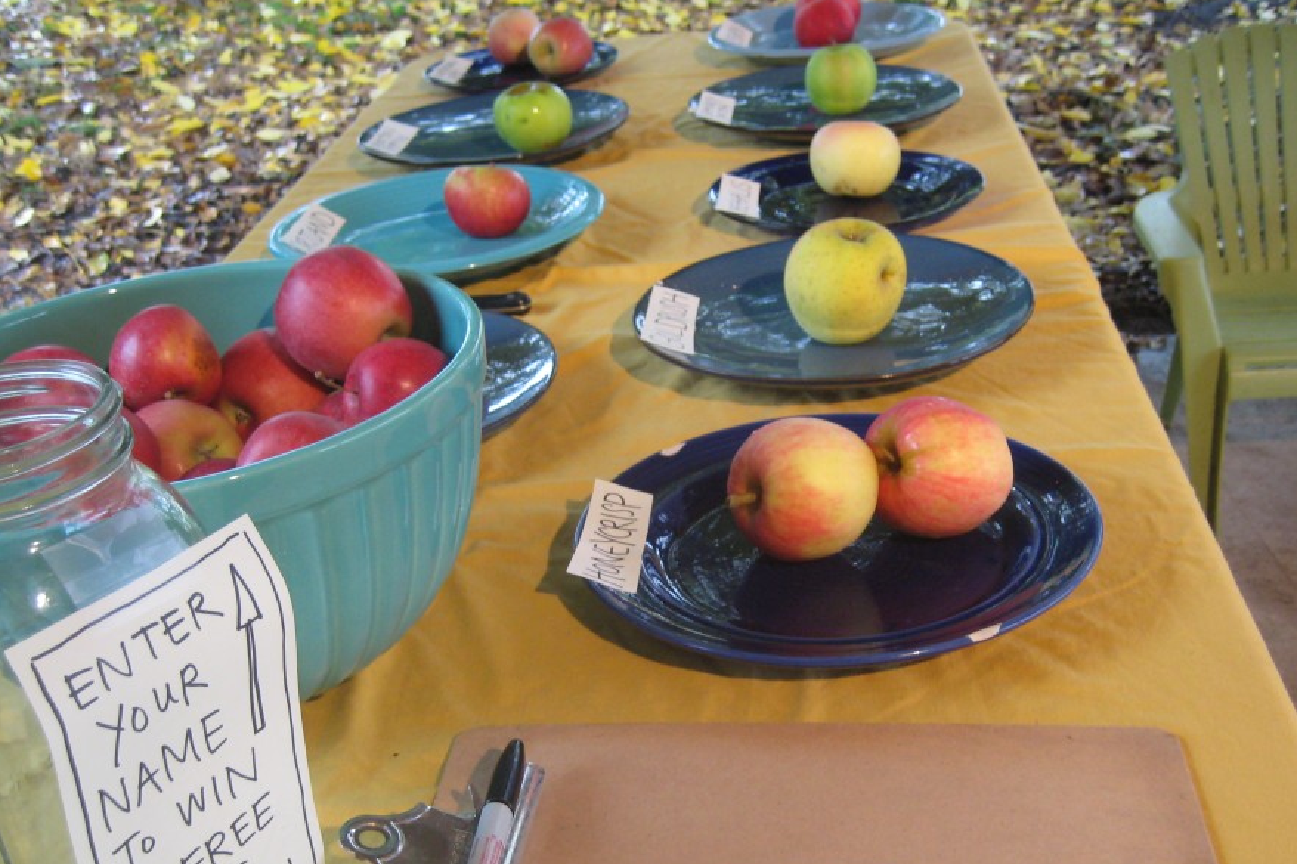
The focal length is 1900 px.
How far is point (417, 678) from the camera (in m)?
0.854
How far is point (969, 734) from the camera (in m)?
0.767
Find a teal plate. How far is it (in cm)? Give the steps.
Position in the image: (436, 235)
Endpoints: (269, 232), (599, 214)
Size in pixels = √((599 − 269)² + (232 − 214)²) = 330 px
Actual size ≈ 24.0 cm
Depth = focal length × actual size / size in pixels = 1900 × 24.0 / 330 = 138.2 cm
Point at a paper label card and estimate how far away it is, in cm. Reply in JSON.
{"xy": [180, 771], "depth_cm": 61.3}
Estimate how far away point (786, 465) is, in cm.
85.7
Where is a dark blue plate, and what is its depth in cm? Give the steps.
Position in the image: (853, 582)
Endpoints: (594, 587), (1093, 559)
Size in pixels = √((1093 − 594)² + (587 − 559)²) = 500 px
Actual size ≈ 22.5 cm
Depth = focal length × actual size / size in pixels = 1900 × 22.5 / 500 = 85.5 cm
